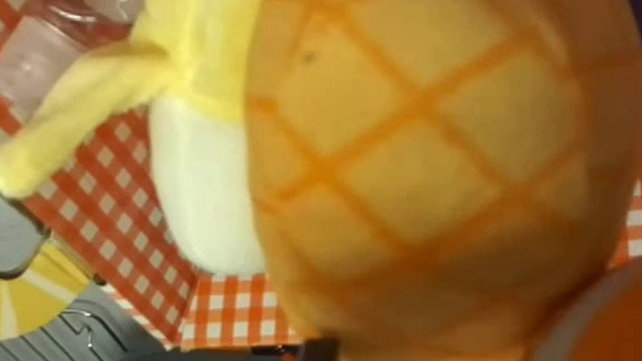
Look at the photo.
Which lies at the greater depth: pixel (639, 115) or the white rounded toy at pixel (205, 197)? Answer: The white rounded toy at pixel (205, 197)
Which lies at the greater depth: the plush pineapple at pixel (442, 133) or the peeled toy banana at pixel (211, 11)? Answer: The peeled toy banana
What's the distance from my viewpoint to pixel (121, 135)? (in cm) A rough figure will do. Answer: 27 cm
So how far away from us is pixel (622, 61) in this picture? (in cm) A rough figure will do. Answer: 14 cm
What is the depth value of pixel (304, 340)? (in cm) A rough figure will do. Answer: 16 cm
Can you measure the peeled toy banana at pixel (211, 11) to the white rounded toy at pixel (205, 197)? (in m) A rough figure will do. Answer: 0.05 m
